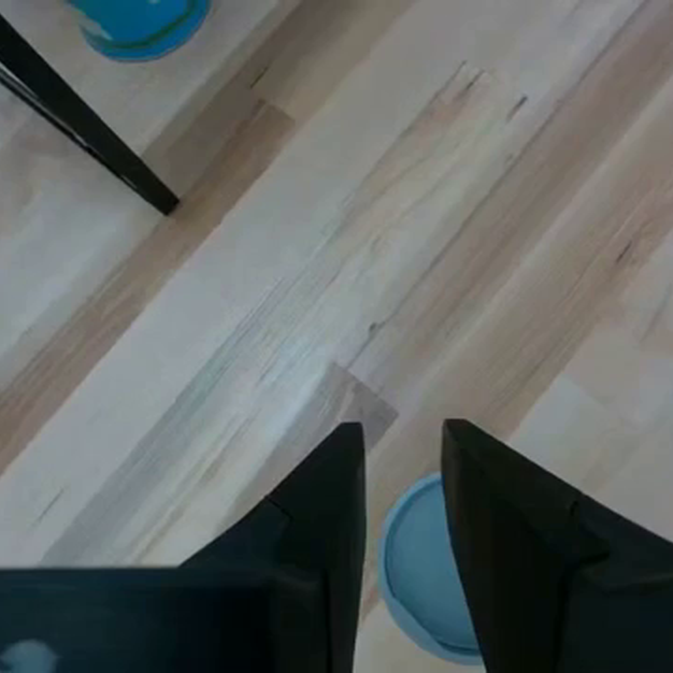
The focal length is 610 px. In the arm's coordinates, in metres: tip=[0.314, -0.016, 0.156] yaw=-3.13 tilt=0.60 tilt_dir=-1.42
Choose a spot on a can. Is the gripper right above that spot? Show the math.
Can: at (419, 559)
Where the gripper would land: (404, 475)
Gap right in the image ≈ 0.005 m
Gap up in the image ≈ -0.030 m
Image right, in the arm's axes = (cos(yaw), sin(yaw)) = (cos(-3.13), sin(-3.13)) = (-1.000, -0.012)
Image up, in the arm's axes = (-sin(yaw), cos(yaw)) = (0.012, -1.000)
Move = gap right · image right + gap up · image up = 0.005 · (-1.000, -0.012) + (-0.030) · (0.012, -1.000) = (-0.005, 0.030) m
Goal = tip + move = (0.314, -0.016) + (-0.005, 0.030) = (0.309, 0.014) m
Distance to move = √((-0.005)² + 0.030²) = 0.030 m
Lined up (within 0.02 m)? 0.030 ≥ 0.02, so no
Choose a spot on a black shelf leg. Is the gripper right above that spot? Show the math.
Black shelf leg: at (42, 94)
Where the gripper would land: (404, 475)
Gap right in the image ≈ -0.123 m
Gap up in the image ≈ 0.128 m
Image right, in the arm's axes = (cos(yaw), sin(yaw)) = (cos(-3.13), sin(-3.13)) = (-1.000, -0.012)
Image up, in the arm's axes = (-sin(yaw), cos(yaw)) = (0.012, -1.000)
Move = gap right · image right + gap up · image up = -0.123 · (-1.000, -0.012) + 0.128 · (0.012, -1.000) = (0.125, -0.127) m
Goal = tip + move = (0.314, -0.016) + (0.125, -0.127) = (0.439, -0.143) m
Distance to move = √(0.125² + (-0.127)²) = 0.178 m
Lined up (within 0.02 m)? 0.178 ≥ 0.02, so no
